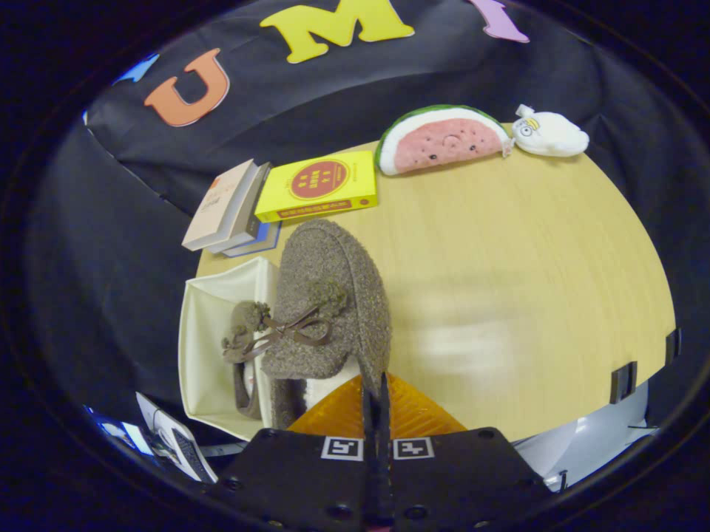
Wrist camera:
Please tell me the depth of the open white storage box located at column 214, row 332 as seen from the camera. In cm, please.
35cm

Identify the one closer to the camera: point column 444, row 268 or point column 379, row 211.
point column 444, row 268

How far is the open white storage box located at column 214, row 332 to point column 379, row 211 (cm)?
41cm

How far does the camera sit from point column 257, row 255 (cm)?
52cm

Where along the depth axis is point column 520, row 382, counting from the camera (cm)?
22cm

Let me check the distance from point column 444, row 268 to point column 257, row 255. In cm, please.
41cm

